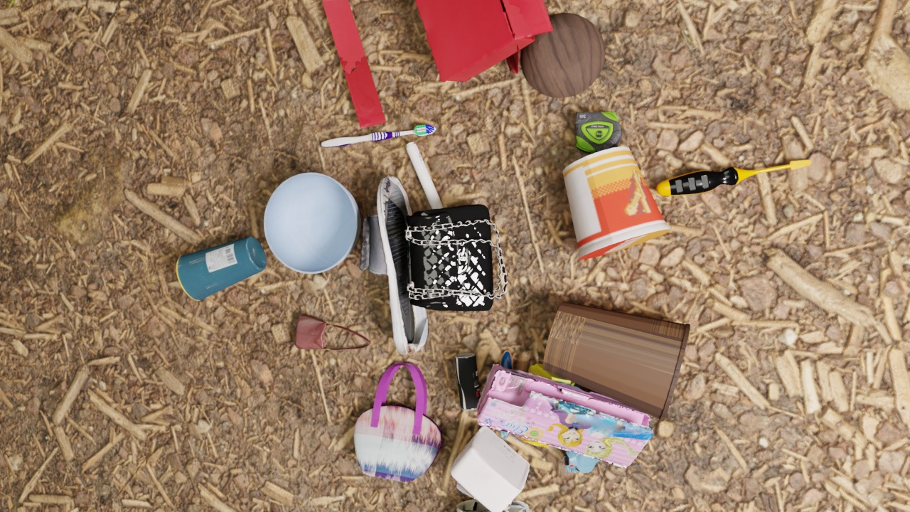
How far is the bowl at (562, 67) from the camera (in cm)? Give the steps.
Endpoints: (520, 60), (604, 60)
Real size ~ 11.8 cm
Size in pixels = 604 - 520 = 84 px
Focal length ~ 650 px
Distance from the camera = focal length * real size / size in pixels = 650 * 11.8 / 84 = 91.3 cm
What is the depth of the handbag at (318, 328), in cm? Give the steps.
Endpoints: (295, 334), (370, 340)
Real size ~ 11.9 cm
Size in pixels = sqrt((370 - 295)**2 + (340 - 334)**2) = 75 px
Distance from the camera = focal length * real size / size in pixels = 650 * 11.9 / 75 = 103.1 cm
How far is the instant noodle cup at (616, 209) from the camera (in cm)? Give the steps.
Endpoints: (597, 152), (626, 248)
Real size ~ 13.5 cm
Size in pixels = sqrt((626 - 597)**2 + (248 - 152)**2) = 100 px
Distance from the camera = focal length * real size / size in pixels = 650 * 13.5 / 100 = 87.8 cm
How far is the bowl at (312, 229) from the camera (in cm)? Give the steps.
Endpoints: (311, 172), (311, 274)
Real size ~ 15.5 cm
Size in pixels = 274 - 172 = 102 px
Distance from the camera = focal length * real size / size in pixels = 650 * 15.5 / 102 = 98.8 cm
